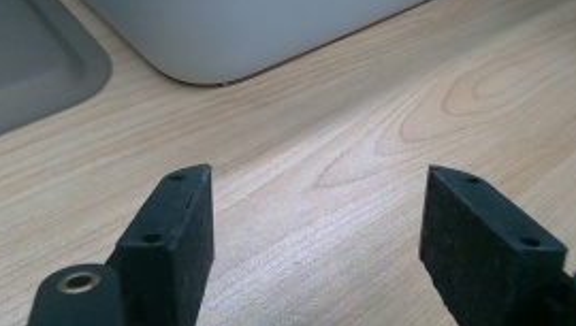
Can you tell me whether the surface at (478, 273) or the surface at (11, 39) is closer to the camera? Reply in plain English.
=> For the surface at (478, 273) versus the surface at (11, 39), closer to the camera is the surface at (478, 273).
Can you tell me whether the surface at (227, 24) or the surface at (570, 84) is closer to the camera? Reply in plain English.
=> For the surface at (227, 24) versus the surface at (570, 84), closer to the camera is the surface at (227, 24).
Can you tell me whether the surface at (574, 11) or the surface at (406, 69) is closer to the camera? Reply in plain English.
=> For the surface at (574, 11) versus the surface at (406, 69), closer to the camera is the surface at (406, 69).
